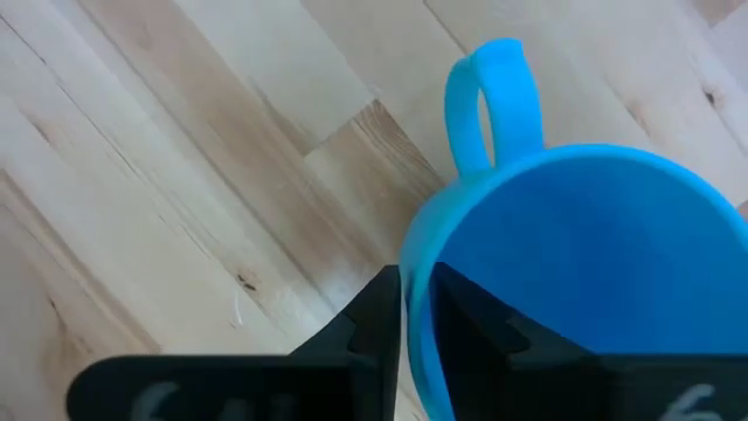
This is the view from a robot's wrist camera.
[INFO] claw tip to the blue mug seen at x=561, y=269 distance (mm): 78
